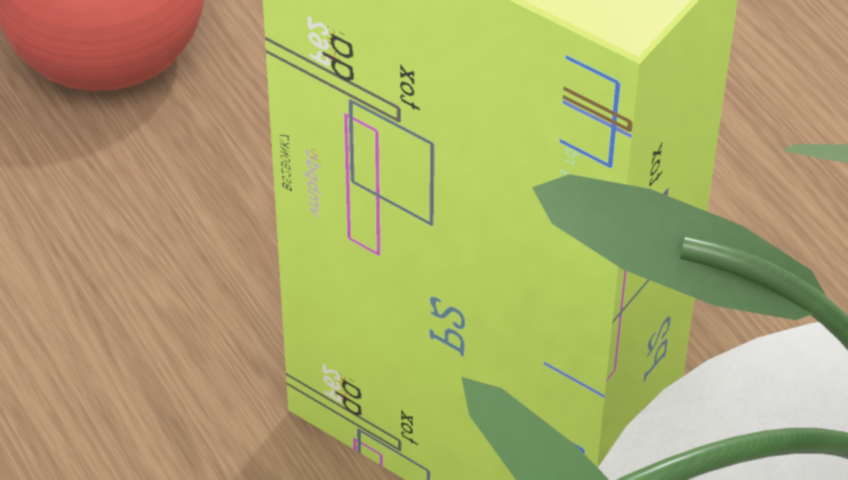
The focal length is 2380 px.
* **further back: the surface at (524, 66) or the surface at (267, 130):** the surface at (267, 130)
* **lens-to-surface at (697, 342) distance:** 62.4 centimeters
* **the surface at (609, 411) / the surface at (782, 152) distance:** 16.8 centimeters
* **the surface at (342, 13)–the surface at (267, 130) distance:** 19.1 centimeters
